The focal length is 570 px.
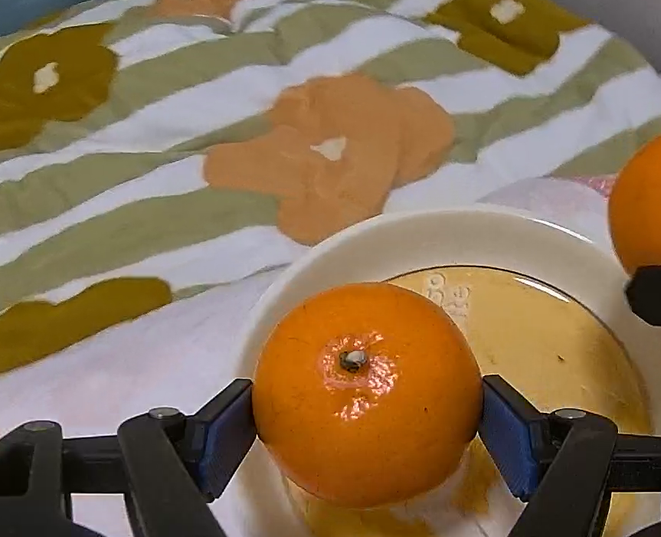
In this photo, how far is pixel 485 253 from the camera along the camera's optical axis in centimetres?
27.1

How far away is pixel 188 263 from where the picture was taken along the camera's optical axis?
55.0cm

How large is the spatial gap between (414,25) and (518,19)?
0.498ft

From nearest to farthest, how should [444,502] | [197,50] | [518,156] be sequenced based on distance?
[444,502] < [518,156] < [197,50]

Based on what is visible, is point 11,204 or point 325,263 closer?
point 325,263

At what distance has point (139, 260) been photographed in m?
0.560

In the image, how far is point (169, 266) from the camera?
0.549 m

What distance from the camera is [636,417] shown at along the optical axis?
0.709ft

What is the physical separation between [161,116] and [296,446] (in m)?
0.630

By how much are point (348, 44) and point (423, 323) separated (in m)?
0.648

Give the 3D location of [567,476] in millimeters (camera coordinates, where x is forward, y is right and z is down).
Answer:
(80, 37, 33)

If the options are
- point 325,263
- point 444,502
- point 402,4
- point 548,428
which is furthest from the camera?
point 402,4

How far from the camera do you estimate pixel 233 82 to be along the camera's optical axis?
69.0 centimetres

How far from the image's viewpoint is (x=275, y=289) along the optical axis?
0.826ft

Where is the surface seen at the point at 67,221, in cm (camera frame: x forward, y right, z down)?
(60.4, -30.2, -5.2)

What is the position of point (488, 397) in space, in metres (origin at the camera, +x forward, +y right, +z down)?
(0.137, 0.039, 0.032)

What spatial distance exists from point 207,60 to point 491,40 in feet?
1.282

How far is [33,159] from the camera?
26.52 inches

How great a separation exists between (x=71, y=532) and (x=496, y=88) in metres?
0.686

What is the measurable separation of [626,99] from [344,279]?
0.490m

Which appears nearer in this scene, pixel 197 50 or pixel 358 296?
pixel 358 296

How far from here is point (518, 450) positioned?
113 millimetres
